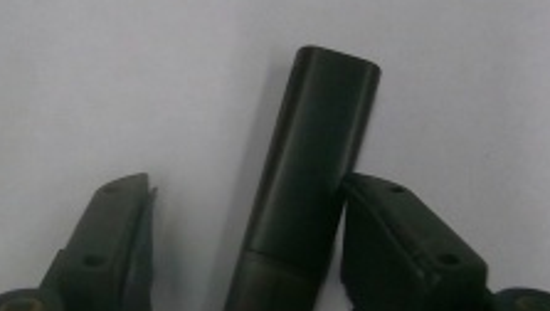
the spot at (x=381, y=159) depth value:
12.5 centimeters
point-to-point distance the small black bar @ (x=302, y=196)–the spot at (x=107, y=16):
6.2 centimeters
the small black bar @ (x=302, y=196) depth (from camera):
10.9 centimeters
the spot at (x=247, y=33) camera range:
12.8 centimeters
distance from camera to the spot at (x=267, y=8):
13.1 centimeters
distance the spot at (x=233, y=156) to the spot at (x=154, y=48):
3.1 centimeters
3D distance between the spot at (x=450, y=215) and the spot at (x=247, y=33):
6.2 centimeters
